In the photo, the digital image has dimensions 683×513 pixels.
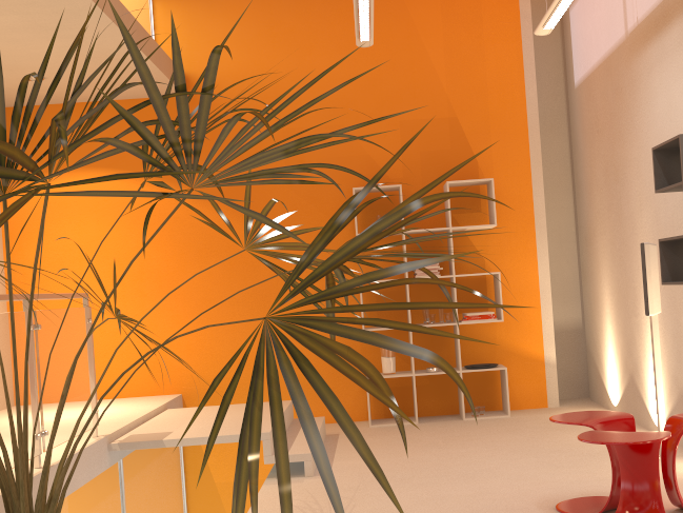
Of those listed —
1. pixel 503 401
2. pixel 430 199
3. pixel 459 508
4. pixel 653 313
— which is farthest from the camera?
pixel 503 401

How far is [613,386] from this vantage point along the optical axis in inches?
296

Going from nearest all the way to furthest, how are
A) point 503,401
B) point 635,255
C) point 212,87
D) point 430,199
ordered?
point 430,199, point 212,87, point 635,255, point 503,401

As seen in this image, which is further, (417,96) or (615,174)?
(417,96)

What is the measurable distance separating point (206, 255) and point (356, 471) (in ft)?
9.78

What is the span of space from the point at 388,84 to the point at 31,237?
3394mm

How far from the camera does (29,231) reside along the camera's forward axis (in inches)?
326

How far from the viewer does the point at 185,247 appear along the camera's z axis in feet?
27.0

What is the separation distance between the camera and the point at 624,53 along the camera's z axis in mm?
6599

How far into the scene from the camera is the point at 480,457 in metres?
6.03

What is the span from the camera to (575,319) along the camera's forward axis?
859 cm

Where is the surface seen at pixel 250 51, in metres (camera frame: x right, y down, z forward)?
(-0.79, -1.80, 8.27)

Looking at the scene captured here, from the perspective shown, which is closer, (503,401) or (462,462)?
(462,462)

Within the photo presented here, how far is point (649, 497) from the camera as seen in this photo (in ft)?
13.4

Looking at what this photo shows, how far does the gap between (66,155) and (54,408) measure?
354 cm

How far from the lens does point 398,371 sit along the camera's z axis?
813 centimetres

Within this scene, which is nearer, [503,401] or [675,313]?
[675,313]

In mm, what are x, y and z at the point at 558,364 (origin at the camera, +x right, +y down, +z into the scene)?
(2019, 1010, 8583)

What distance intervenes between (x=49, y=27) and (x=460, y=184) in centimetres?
355

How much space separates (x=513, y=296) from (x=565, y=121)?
1795mm

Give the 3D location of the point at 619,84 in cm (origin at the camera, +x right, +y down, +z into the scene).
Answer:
(204, -126, 678)

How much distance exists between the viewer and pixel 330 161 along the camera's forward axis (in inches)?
323

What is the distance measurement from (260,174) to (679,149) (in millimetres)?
3442
